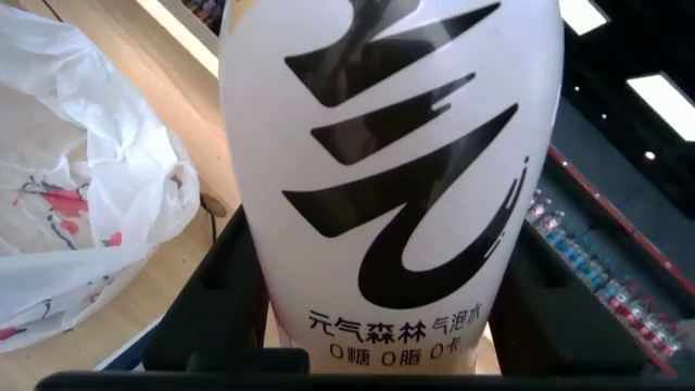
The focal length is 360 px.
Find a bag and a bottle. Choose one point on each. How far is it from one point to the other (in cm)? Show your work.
Bag: pixel (100, 196), depth ≈ 35.2 cm
Bottle: pixel (384, 92), depth ≈ 5.3 cm
Gap across the image ≈ 25.1 cm
Depth gap = 35.2 - 5.3 = 29.9 cm
Distance = sqrt(gap across the image^2 + depth gap^2) = sqrt(25.1^2 + 29.9^2) = 39.0 cm
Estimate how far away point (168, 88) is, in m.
0.54
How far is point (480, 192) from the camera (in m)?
0.06
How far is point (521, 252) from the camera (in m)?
0.09
